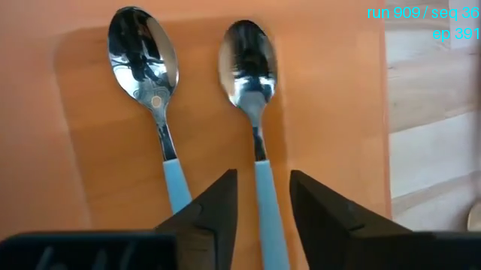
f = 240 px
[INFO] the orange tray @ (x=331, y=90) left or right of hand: right
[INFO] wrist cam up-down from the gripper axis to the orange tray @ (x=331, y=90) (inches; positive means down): -1.3
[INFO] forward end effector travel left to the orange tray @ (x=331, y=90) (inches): 1.7
